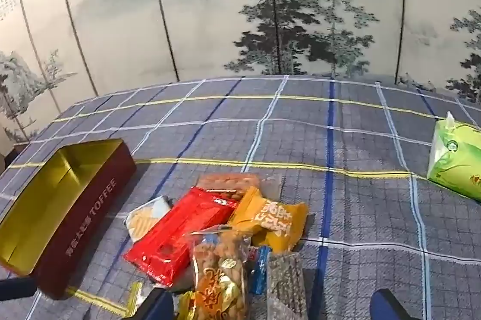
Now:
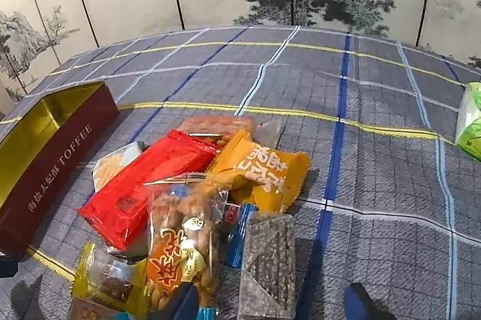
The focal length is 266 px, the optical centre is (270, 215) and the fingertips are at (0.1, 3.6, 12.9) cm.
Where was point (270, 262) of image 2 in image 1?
[287, 286]
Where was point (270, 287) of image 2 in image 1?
[289, 303]
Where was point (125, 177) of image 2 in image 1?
[162, 228]
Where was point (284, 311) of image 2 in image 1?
[300, 318]
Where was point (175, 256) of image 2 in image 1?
[217, 287]
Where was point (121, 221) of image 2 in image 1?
[165, 264]
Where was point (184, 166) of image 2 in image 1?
[210, 219]
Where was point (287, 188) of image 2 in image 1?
[293, 232]
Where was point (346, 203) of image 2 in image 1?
[338, 238]
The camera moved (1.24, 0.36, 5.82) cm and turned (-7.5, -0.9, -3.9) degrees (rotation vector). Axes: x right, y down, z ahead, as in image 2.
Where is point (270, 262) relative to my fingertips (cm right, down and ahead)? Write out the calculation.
Match in image 1: (287, 286)
Lens distortion: small
Without the rotation = (287, 286) rotated by (7.5, 0.9, 3.9) degrees = (287, 251)
Parallax in x = 287 - 270 = 17 px
Pixels from centre = 287 - 270 = 17 px
Depth = (focal length * move right - pixels from centre * move ahead) / parallax = (266 * 1.24 - 17 * 5.82) / 17 = (329.84 - 98.94) / 17 = 230.9 / 17 = 13.6 cm
Right of the camera = (x - centre x) * depth / focal length = (270 - 270) * 13.6 / 266 = 0.0 cm
Down from the camera = (y - centre y) * depth / focal length = (262 - 215) * 13.6 / 266 = 2.4 cm
From the fingertips = (right, down, depth) - fingertips = (0.0, 2.4, 13.6) - (0.1, 3.6, 12.9) = (-0.1, -1.2, 0.7) cm
Would the fingertips close on that exact spot? maybe
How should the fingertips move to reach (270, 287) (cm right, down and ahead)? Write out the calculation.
Match in image 1: (289, 303)
Lens distortion: too large to triangulate
Depth by eye ~ 12.4 cm
Right of the camera = (x - centre x) * depth / focal length = (270 - 270) * 12.4 / 266 = 0.0 cm
Down from the camera = (y - centre y) * depth / focal length = (287 - 215) * 12.4 / 266 = 3.4 cm
From the fingertips = (right, down, depth) - fingertips = (0.0, 3.4, 12.4) - (0.1, 3.6, 12.9) = (-0.1, -0.2, -0.5) cm
Would the fingertips close on that exact spot? yes
